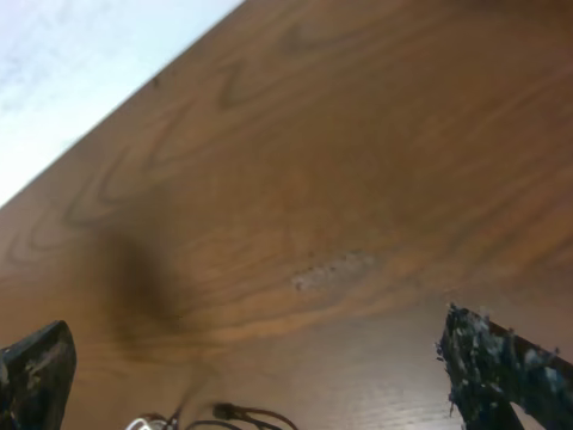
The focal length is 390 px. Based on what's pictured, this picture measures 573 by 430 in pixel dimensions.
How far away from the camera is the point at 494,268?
1.006 feet

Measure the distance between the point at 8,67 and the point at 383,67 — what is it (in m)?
0.393

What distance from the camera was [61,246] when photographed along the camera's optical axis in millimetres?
580

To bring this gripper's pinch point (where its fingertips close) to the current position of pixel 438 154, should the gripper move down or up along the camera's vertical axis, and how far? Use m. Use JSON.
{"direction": "up", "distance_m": 0.084}

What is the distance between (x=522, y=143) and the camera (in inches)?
11.90

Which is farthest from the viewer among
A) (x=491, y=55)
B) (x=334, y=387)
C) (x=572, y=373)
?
(x=334, y=387)

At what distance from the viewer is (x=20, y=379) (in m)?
0.071

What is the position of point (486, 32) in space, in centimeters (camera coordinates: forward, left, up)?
(31.6, -15.5, 14.2)

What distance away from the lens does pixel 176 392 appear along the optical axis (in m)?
0.452

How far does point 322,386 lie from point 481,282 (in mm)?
167

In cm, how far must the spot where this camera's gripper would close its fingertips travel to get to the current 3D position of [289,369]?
31.2

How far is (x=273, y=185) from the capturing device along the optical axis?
401 millimetres

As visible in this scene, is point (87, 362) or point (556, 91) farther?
point (87, 362)

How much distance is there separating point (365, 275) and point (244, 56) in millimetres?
268

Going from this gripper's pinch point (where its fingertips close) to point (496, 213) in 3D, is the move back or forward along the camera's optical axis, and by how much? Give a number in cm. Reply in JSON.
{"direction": "forward", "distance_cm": 21.3}

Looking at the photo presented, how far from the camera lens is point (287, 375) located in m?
0.384

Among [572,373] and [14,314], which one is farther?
[14,314]

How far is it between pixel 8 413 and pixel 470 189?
32.1 cm

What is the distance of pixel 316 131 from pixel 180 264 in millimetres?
223

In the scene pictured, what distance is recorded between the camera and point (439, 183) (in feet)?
1.074

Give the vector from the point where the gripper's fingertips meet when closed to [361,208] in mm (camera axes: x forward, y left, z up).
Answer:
(262, -76, 40)

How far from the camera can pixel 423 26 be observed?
0.338m

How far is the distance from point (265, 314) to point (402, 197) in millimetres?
178

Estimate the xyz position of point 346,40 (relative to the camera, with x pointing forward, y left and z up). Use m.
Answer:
(0.370, -0.056, 0.165)

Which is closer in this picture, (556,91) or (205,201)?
(556,91)

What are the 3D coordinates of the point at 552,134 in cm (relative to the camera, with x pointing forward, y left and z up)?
(29.4, -18.8, 5.8)

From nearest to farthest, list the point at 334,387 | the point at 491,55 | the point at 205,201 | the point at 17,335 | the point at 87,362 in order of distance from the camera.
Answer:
the point at 491,55 → the point at 334,387 → the point at 205,201 → the point at 87,362 → the point at 17,335
